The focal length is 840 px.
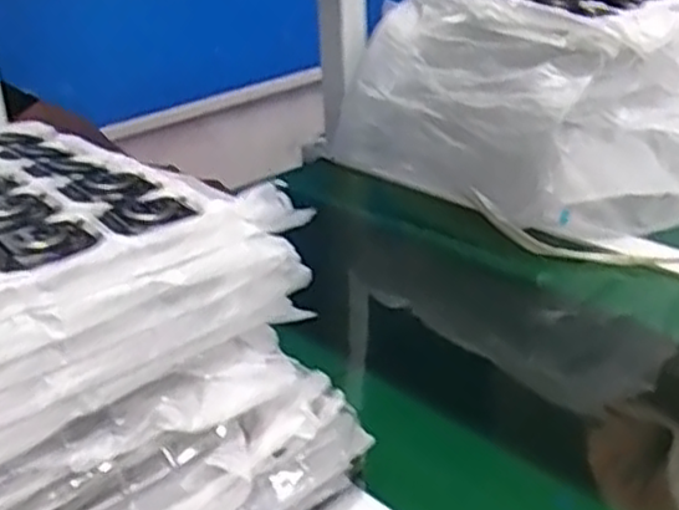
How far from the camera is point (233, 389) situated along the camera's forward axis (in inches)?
16.84

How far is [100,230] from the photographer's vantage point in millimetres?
398

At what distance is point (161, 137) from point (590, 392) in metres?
0.882

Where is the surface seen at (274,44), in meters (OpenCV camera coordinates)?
(-0.116, -0.376, 1.492)

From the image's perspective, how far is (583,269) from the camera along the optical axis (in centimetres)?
82.7

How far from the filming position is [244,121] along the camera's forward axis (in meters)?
1.579

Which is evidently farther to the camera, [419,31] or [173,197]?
[419,31]

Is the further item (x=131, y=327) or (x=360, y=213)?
(x=360, y=213)

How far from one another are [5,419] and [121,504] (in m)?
0.075

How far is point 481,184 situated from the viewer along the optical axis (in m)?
0.814

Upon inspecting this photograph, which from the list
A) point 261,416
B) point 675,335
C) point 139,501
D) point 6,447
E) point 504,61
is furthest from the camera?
point 675,335

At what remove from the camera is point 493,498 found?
4.293ft

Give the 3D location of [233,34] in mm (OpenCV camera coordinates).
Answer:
(-178, -369, 1402)

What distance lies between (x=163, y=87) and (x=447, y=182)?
0.717 metres

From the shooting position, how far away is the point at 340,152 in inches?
38.68

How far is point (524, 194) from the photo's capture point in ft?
2.539

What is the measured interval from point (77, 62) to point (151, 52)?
0.138 meters

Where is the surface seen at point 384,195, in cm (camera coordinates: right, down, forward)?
(5.4, -7.1, 100.3)

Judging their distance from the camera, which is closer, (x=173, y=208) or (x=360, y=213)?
(x=173, y=208)

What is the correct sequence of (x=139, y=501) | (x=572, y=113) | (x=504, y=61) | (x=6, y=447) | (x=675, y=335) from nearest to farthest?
(x=6, y=447)
(x=139, y=501)
(x=572, y=113)
(x=504, y=61)
(x=675, y=335)

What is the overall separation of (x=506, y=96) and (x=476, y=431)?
0.665m

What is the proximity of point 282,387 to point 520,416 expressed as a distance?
0.911 m

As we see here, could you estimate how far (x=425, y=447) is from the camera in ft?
4.215
